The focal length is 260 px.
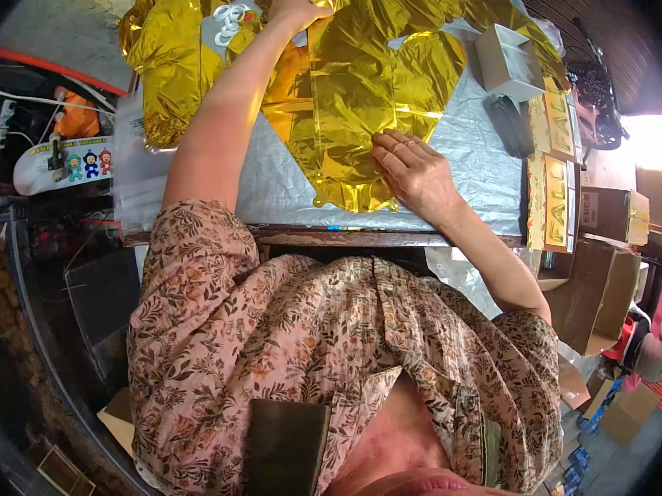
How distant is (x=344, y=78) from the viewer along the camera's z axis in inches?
12.80

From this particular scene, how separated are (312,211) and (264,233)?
3.05 inches

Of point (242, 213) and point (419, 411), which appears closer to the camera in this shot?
point (419, 411)

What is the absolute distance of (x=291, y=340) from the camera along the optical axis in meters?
0.19

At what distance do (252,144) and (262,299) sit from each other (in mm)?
239

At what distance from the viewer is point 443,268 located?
108.7 centimetres

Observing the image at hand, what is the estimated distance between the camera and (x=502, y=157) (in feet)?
1.14

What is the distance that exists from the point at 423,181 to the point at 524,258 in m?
0.91

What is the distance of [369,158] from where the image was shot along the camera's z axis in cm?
34.9

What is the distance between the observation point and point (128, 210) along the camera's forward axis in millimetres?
343

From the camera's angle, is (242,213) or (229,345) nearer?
(229,345)

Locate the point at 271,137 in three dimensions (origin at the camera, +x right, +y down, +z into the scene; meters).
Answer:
(-0.086, -0.163, 0.345)

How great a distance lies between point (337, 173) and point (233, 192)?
0.505 ft

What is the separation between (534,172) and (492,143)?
0.10m

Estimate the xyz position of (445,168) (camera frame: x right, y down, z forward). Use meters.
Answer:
(0.148, -0.103, 0.295)

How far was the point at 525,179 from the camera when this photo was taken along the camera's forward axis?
1.127ft

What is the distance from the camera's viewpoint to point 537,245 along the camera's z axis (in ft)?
1.14

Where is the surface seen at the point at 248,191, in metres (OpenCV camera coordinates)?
(-0.122, -0.085, 0.360)

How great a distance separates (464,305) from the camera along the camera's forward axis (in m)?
0.35

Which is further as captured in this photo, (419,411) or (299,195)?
(299,195)

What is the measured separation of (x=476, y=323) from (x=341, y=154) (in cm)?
31.1
